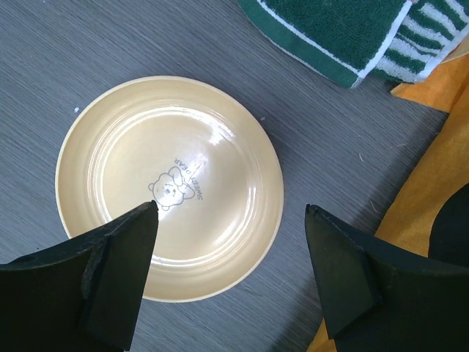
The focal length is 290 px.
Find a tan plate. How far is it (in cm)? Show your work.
Position in the image: (171, 141)
Edge pixels: (82, 112), (263, 257)
Apparent size = √((263 − 82)² + (257 − 112)²) = 232 px
Physical size ≈ 19.6 cm
Depth = focal length × physical size ÷ apparent size = 290 × 19.6 ÷ 232 = 24.5 cm
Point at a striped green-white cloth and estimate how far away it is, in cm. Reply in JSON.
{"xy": [394, 39], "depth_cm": 21.9}
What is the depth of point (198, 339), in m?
0.298
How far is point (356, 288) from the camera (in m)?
0.085
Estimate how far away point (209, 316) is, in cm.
29.3
